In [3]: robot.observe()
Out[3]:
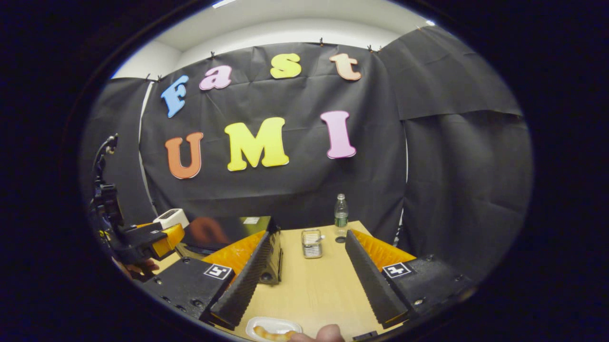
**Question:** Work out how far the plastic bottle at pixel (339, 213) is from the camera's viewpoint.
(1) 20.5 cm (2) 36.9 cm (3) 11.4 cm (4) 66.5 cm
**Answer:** (4) 66.5 cm

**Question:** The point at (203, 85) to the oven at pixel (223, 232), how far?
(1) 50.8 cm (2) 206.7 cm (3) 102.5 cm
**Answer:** (3) 102.5 cm

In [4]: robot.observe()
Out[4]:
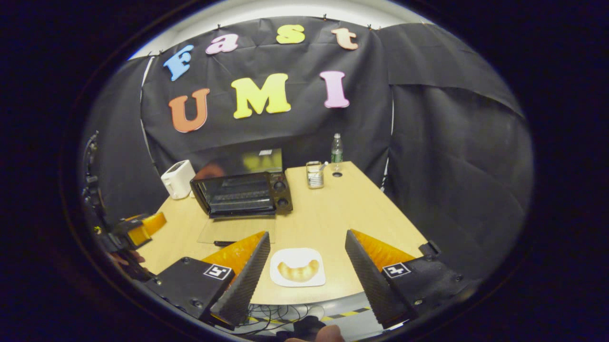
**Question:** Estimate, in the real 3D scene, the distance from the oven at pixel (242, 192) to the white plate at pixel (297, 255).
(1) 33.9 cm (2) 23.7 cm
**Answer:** (1) 33.9 cm

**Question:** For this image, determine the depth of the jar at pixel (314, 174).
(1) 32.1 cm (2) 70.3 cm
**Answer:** (2) 70.3 cm

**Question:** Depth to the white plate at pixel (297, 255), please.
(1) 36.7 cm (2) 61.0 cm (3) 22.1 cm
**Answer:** (1) 36.7 cm

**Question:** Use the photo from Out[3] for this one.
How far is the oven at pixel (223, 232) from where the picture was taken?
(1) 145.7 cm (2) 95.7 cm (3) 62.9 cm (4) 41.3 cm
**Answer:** (4) 41.3 cm

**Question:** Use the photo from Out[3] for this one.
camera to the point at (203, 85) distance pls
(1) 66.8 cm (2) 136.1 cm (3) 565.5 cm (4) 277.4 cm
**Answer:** (1) 66.8 cm

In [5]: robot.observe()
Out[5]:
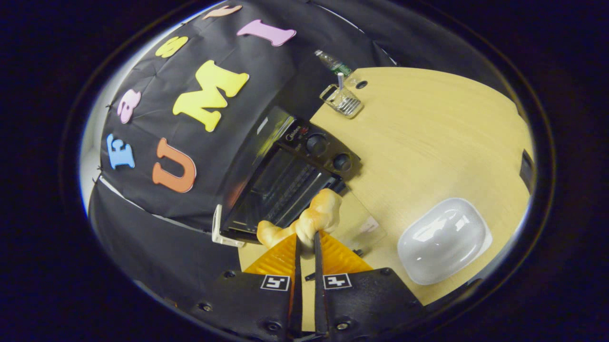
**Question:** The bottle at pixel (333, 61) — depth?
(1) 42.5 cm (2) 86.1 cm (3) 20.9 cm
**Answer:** (1) 42.5 cm

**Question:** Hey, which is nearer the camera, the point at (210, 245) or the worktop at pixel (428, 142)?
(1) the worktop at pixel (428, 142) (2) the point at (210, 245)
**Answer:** (1) the worktop at pixel (428, 142)

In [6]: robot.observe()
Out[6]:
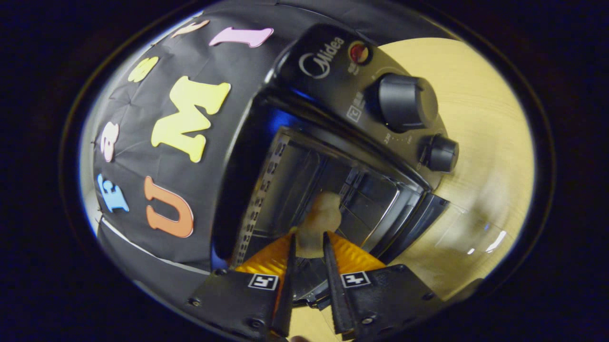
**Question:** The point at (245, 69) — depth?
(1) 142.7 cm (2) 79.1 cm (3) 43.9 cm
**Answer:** (3) 43.9 cm

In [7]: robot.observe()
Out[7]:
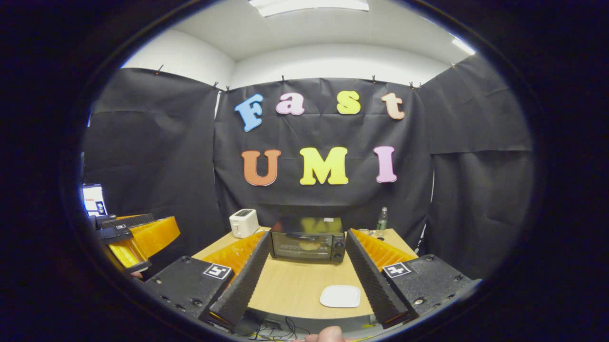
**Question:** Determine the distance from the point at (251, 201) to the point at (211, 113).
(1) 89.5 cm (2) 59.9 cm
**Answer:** (1) 89.5 cm

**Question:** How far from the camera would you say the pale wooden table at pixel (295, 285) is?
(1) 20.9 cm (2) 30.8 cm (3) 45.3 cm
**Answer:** (3) 45.3 cm

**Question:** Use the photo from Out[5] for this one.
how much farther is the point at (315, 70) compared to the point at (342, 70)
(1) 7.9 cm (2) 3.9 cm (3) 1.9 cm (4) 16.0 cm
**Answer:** (4) 16.0 cm

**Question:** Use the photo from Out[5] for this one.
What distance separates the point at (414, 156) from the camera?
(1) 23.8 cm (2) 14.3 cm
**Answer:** (1) 23.8 cm

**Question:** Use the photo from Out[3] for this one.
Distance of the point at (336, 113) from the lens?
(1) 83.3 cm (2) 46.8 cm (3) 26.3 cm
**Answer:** (1) 83.3 cm

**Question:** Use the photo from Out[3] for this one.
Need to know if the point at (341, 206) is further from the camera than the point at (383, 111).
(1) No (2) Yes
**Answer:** (1) No

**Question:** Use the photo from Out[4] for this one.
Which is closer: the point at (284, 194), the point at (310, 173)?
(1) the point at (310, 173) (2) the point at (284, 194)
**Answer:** (2) the point at (284, 194)

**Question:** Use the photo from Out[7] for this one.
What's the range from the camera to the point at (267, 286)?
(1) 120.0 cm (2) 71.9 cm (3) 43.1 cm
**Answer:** (3) 43.1 cm

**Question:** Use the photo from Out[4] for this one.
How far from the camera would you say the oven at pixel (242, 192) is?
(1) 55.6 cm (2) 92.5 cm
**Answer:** (1) 55.6 cm

